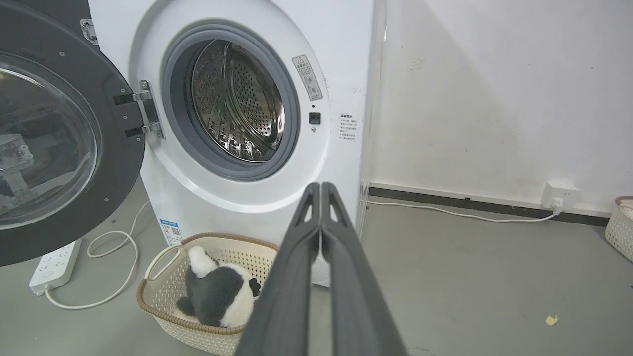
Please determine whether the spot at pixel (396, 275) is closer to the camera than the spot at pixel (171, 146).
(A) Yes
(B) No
B
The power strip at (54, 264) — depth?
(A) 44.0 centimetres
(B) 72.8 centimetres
B
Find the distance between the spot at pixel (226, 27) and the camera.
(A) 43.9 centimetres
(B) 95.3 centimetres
A
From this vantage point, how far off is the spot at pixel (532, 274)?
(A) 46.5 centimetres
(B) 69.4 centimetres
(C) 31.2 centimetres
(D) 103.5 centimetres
B
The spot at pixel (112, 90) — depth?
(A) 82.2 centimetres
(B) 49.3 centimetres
B
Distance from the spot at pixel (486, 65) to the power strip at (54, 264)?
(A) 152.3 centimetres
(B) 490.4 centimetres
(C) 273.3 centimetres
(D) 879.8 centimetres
A
